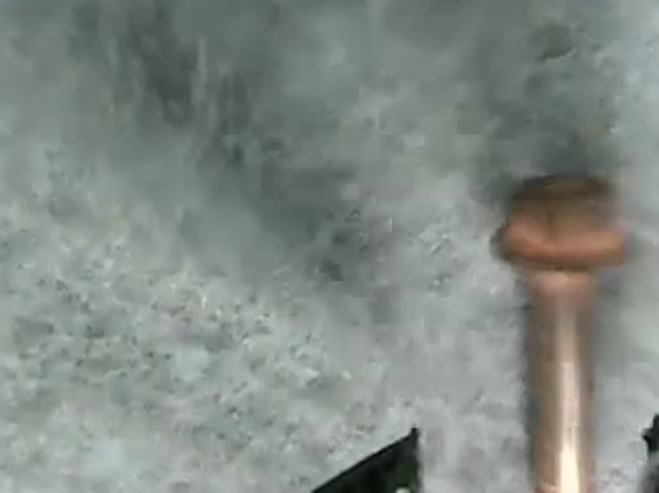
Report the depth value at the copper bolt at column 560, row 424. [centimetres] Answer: Approx. 13 centimetres.
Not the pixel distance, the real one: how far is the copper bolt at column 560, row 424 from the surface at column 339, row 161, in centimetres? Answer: Approx. 5 centimetres.
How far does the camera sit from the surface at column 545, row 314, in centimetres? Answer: Approx. 12 centimetres.
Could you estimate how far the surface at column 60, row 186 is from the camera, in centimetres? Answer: Approx. 13 centimetres.
